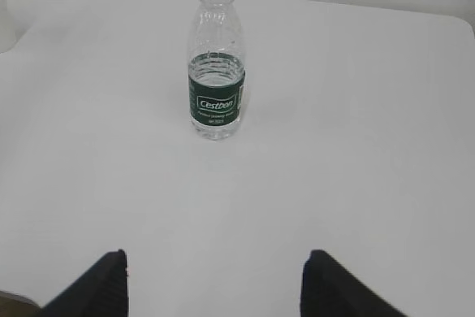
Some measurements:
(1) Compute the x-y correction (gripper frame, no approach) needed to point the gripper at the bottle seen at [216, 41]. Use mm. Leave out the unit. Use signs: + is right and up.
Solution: (9, 37)
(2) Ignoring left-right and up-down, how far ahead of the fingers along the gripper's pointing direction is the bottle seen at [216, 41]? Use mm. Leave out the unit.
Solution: 303
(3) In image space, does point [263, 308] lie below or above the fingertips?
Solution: below
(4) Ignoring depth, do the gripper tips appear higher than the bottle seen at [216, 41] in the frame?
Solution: no
